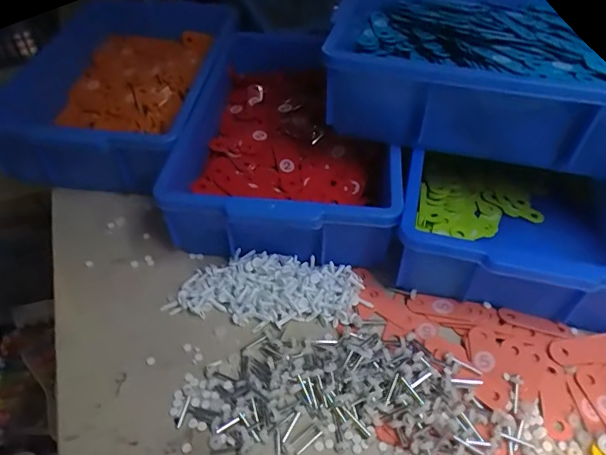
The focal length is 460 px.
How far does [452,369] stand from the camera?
0.407 metres

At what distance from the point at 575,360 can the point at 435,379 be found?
0.134m

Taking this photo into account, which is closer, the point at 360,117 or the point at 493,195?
the point at 360,117

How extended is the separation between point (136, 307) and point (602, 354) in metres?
0.443

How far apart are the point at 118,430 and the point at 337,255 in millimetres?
254

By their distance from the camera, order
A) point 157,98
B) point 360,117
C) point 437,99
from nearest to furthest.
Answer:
point 437,99
point 360,117
point 157,98

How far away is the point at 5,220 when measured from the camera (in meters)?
0.888

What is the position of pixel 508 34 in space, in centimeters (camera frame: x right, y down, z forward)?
(22.1, -20.7, 49.8)

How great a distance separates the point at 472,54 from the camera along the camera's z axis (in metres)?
0.493

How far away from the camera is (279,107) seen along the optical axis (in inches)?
23.76

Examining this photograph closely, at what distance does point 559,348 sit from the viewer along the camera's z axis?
1.398 ft

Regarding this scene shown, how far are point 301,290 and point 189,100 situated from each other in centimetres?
26.3

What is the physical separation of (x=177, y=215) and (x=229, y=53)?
303mm

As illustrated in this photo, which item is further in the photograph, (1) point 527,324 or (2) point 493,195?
(2) point 493,195

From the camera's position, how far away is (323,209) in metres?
0.434

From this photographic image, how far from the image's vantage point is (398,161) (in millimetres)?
481

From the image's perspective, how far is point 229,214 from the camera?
0.431 m

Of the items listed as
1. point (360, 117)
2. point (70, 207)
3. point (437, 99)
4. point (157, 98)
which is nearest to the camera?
point (437, 99)

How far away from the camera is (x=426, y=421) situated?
372mm

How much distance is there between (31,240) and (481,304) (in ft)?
2.620

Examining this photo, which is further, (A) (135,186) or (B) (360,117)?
(A) (135,186)

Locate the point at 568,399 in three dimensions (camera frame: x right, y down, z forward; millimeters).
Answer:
(230, 149, 401)

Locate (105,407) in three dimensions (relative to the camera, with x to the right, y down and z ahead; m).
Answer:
(-0.171, 0.156, 0.402)
